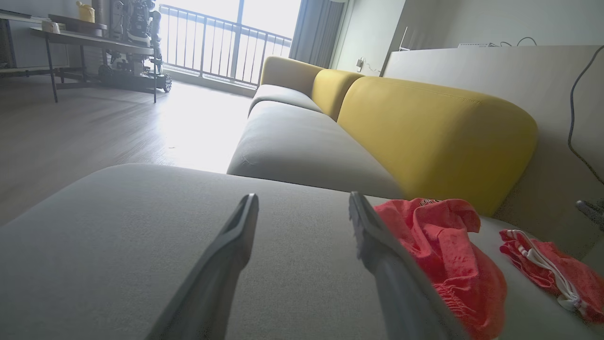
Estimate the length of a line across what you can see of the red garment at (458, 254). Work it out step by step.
Real size ≈ 20.2 cm
Edges: (416, 199), (504, 314)
Size in the image = √((504 - 416)² + (314 - 199)²) = 145 px
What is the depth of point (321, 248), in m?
0.326
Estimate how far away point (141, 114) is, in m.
1.718
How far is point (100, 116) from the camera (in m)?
1.494
